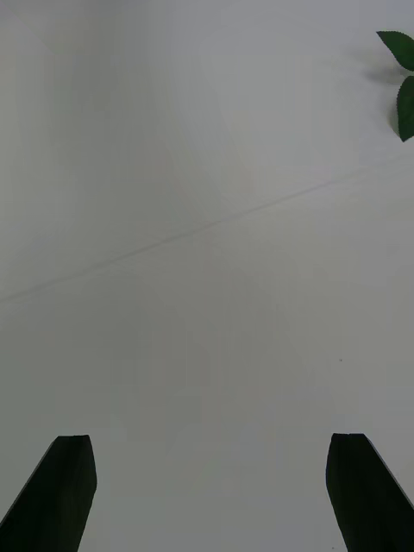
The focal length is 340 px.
Measured from the camera, is pixel (211, 43) farther than pixel (384, 247)? Write 1 for yes and 0 for no. Answer: 1
What's the z-distance of pixel (224, 158) from the camera in cm? Answer: Estimated at 36.5 cm.
I'm checking: pixel (323, 517) further than 40 cm from the camera? Write 1 for yes and 0 for no. Answer: 0
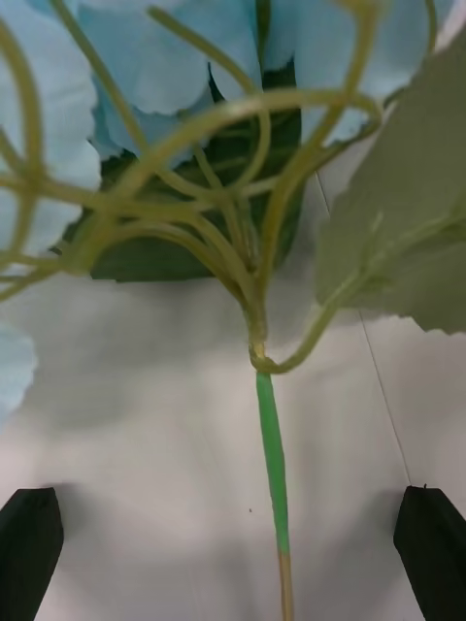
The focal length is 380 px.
Measured from the camera, is pixel (209, 197) farther than pixel (255, 430)? Write 1 for yes and 0 for no. Answer: 0
What's the z-distance of pixel (396, 404) from the camera in cm? Answer: Estimated at 10.5 cm.
I'm checking: pixel (360, 496) further than 20 cm from the camera? Write 1 for yes and 0 for no. Answer: 0
